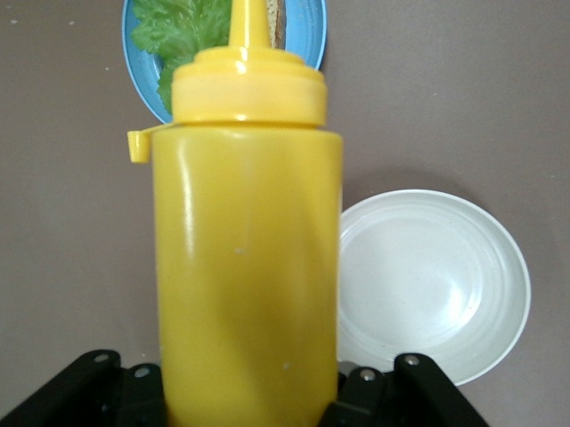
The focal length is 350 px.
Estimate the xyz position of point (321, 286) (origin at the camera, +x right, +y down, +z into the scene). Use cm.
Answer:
(0.8, 1.7, 8.4)

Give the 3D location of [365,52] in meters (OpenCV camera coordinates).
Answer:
(0.070, -0.146, 0.309)

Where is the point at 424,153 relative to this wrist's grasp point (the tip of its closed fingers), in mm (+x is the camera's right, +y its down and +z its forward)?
(136, -116, 150)

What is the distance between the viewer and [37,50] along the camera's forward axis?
14.94 inches

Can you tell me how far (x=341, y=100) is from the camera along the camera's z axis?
32.1 cm

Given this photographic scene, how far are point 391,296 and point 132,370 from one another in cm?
28.2

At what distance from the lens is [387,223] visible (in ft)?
1.065

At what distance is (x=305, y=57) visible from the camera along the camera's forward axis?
310 mm

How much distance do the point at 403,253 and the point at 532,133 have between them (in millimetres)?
149

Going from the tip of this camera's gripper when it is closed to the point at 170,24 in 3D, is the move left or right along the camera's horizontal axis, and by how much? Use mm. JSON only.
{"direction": "left", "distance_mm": 92}

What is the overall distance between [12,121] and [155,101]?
212 mm

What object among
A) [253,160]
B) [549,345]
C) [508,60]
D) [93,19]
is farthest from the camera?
[93,19]

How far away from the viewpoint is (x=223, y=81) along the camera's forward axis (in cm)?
7.5

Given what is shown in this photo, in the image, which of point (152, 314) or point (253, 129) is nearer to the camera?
point (253, 129)

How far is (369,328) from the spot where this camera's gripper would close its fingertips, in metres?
0.218

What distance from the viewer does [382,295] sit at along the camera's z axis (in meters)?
0.343

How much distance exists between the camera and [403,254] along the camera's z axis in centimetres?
33.0

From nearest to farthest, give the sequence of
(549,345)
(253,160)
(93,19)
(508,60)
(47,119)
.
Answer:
(253,160) < (508,60) < (549,345) < (93,19) < (47,119)

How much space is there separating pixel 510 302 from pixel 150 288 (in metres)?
0.380

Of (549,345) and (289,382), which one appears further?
(549,345)

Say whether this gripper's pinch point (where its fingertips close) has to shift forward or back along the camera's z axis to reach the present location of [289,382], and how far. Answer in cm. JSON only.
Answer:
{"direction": "back", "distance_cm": 8.1}

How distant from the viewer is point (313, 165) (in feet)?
0.258

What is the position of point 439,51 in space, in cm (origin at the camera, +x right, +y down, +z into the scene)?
(13.2, -14.2, 29.6)

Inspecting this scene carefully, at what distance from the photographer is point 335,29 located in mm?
311

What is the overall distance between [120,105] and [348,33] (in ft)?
0.816

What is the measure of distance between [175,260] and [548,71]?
0.340 m

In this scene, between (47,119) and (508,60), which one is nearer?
(508,60)
